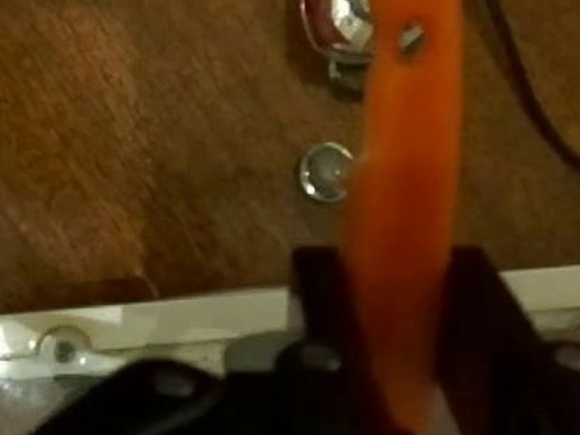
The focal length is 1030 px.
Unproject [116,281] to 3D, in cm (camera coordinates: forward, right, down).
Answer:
(31.5, -5.4, 2.0)

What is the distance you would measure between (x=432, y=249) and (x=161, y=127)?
17.9 cm

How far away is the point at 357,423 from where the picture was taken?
110mm

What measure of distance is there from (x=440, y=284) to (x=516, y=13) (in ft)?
0.68

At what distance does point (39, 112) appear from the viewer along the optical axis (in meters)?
0.31

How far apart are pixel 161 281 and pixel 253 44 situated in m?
0.08

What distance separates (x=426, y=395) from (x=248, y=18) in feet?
0.63

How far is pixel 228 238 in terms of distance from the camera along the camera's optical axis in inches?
12.68

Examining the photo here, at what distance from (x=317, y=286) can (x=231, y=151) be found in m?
0.18

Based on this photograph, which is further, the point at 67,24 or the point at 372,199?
the point at 67,24

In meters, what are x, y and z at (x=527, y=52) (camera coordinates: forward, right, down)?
(0.345, 0.077, -0.054)

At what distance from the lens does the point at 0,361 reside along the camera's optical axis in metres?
0.27

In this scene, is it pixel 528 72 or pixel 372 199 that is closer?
pixel 372 199

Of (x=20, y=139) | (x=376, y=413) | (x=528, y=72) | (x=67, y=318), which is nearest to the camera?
(x=376, y=413)

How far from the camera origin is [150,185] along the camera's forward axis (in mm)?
319

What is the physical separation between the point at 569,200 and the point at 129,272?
0.476 feet

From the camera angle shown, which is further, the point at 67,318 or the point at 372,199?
the point at 67,318

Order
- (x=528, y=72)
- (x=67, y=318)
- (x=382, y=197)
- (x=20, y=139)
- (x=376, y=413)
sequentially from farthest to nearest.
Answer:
(x=528, y=72) > (x=20, y=139) > (x=67, y=318) > (x=382, y=197) > (x=376, y=413)

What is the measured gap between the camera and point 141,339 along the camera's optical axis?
0.910 feet

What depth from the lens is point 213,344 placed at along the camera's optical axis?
0.929 ft

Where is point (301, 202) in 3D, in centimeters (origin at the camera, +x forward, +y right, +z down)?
(32.7, 0.3, -0.5)

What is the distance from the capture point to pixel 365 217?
154mm

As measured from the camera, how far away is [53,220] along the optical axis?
0.31 m
